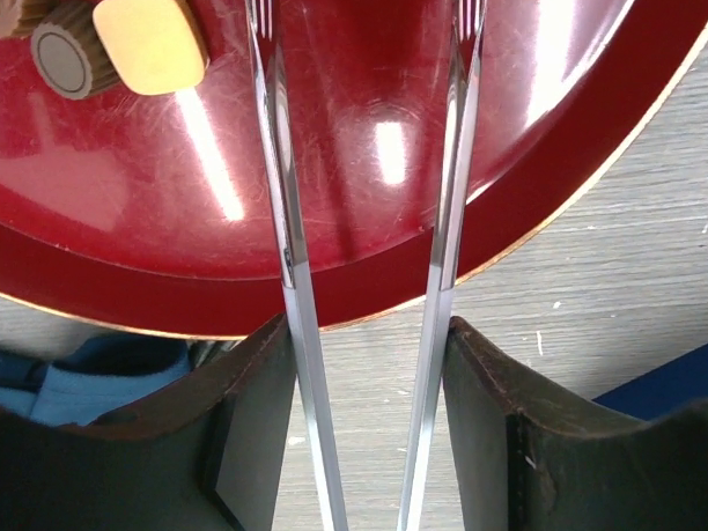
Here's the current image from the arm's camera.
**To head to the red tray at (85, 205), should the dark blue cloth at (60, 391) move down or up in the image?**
up

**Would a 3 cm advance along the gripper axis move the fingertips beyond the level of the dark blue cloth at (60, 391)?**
yes

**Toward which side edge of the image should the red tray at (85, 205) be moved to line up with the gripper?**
right

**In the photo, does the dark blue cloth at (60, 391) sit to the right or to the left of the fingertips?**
left

